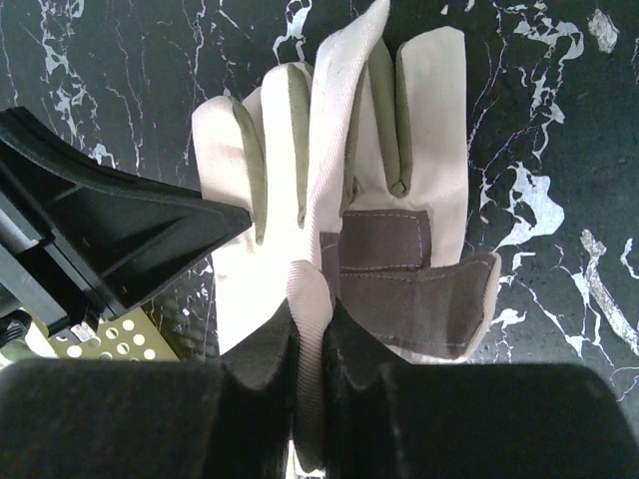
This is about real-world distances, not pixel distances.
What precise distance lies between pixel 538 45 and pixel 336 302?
0.522 feet

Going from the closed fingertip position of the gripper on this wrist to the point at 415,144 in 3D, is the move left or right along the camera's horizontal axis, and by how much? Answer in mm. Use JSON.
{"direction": "right", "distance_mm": 48}

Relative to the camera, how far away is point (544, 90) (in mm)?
184

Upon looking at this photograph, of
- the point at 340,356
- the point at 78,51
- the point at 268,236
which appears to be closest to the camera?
the point at 340,356

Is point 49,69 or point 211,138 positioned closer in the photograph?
point 211,138

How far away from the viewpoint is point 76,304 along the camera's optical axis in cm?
17.4

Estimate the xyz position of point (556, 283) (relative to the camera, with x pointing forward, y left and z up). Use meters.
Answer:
(0.202, -0.123, -0.021)

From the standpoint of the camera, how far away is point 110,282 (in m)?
0.183

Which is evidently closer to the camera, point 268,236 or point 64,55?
point 268,236

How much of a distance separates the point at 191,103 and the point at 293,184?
5.41 inches

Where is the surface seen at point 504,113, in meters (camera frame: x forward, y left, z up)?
(0.193, -0.092, 0.065)

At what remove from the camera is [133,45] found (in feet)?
0.909

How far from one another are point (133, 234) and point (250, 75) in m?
0.125

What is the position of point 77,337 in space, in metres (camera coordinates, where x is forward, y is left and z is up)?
(0.172, 0.108, -0.042)

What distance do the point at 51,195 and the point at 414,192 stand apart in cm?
16.2

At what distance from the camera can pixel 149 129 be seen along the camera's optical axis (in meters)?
0.289

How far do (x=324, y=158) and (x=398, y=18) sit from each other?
0.371 feet

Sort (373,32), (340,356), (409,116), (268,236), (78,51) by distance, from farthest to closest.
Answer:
(78,51) > (268,236) > (409,116) > (373,32) > (340,356)

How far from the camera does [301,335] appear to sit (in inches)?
3.78

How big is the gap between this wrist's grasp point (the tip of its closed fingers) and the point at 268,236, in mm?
63

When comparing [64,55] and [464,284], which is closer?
[464,284]

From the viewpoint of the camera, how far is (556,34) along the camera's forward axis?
0.177 m

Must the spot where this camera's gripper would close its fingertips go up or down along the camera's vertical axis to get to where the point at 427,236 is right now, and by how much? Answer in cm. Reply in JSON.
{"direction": "up", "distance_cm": 2.3}

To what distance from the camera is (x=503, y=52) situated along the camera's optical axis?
0.187m

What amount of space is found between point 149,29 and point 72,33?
0.079 m

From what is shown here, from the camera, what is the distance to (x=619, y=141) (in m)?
0.177

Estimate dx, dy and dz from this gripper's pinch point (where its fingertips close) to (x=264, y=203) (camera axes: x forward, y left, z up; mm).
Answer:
(53, 26, 41)
